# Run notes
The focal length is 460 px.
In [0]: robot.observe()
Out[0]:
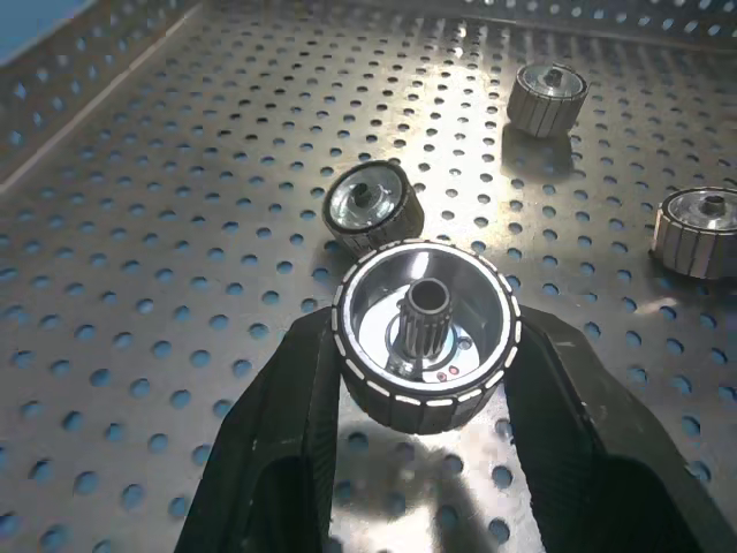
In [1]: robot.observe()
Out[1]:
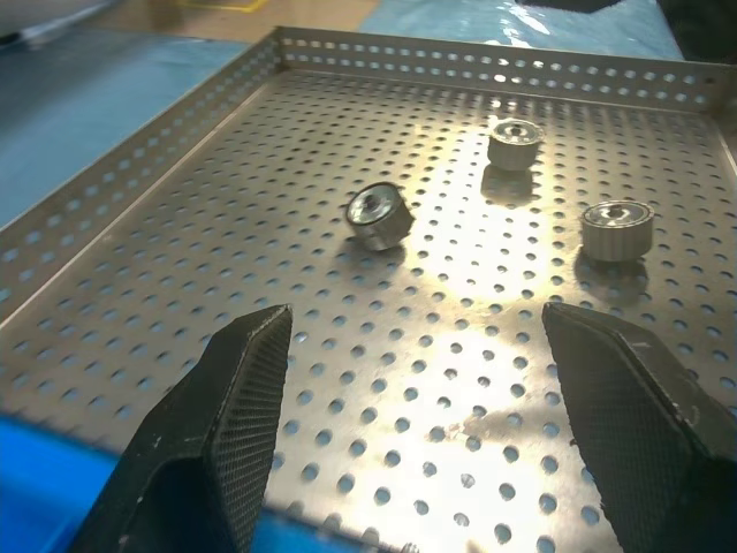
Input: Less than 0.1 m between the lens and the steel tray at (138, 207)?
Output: nope
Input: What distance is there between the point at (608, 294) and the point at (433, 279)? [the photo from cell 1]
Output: Between the point at (608, 294) and the point at (433, 279), the distance is 0.094 m.
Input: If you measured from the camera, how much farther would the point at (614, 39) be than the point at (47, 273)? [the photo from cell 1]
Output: Behind the point at (47, 273), at a greater camera distance, sits the point at (614, 39), by 0.221 m.
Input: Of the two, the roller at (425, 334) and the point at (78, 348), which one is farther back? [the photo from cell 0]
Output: Comparing the roller at (425, 334) with the point at (78, 348), the object at greater depth is the point at (78, 348).
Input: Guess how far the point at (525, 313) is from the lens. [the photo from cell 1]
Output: The point at (525, 313) is at a depth of 0.235 m.
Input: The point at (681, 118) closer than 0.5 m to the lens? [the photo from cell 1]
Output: yep
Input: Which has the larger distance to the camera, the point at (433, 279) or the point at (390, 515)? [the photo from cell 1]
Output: Of the point at (433, 279) and the point at (390, 515), the one with the larger depth is the point at (433, 279).
